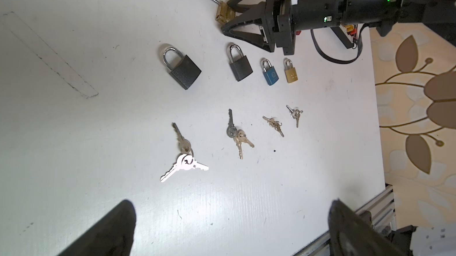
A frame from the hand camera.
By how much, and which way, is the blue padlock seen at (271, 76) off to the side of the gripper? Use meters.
From here, 0.07 m right.
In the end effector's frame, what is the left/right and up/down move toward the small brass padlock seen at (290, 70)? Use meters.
It's 0.11 m right and 0.03 m down.
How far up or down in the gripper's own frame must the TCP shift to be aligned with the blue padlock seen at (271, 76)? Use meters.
Shift 0.03 m down.
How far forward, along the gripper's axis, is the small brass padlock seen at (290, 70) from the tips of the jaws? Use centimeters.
Close to 29 cm.
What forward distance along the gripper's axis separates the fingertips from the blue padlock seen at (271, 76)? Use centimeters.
Around 26 cm to go.
